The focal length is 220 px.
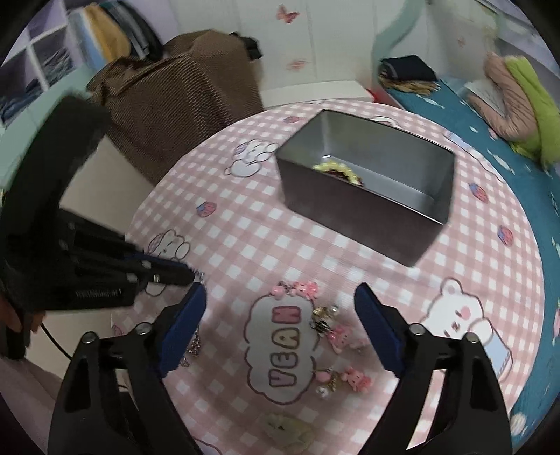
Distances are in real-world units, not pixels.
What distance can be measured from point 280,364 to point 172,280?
0.105 meters

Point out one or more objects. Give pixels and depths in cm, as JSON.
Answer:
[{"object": "checked tablecloth", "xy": [245, 224], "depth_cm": 22.1}]

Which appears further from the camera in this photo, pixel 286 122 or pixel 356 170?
pixel 286 122

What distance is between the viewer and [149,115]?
568 millimetres

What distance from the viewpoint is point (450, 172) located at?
0.142 metres

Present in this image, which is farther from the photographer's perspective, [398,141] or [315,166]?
[315,166]

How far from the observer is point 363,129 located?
7.50 inches

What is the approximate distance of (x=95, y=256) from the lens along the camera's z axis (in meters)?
0.090

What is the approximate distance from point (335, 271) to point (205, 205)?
0.544ft

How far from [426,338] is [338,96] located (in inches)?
47.15

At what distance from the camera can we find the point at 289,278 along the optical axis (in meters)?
0.181

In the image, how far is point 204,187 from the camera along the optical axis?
26.5 centimetres

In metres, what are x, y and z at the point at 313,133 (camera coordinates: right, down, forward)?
(0.035, -0.096, 0.205)

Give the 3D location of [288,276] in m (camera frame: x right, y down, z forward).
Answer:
(0.008, 0.042, 0.182)

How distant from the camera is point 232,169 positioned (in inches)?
10.79

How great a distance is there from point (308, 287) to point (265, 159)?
17.7 centimetres

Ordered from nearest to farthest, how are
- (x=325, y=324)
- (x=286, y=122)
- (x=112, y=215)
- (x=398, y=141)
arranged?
(x=325, y=324) < (x=398, y=141) < (x=286, y=122) < (x=112, y=215)

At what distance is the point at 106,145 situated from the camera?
0.593 metres
